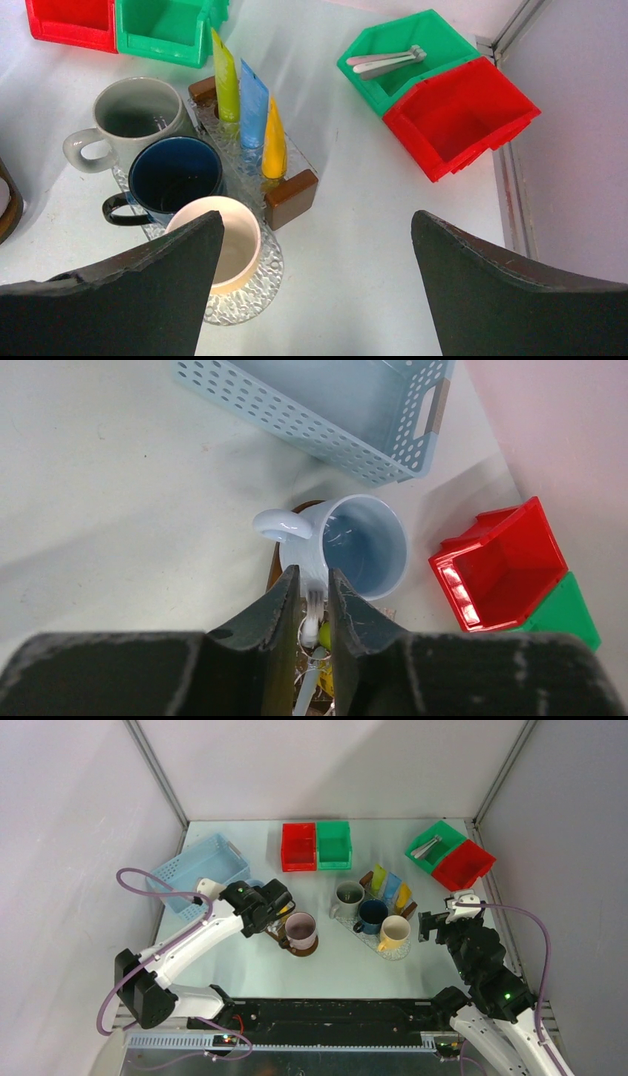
Measured at the fingertips, my distance to the light blue mug at <365, 546> is 19.1 cm.
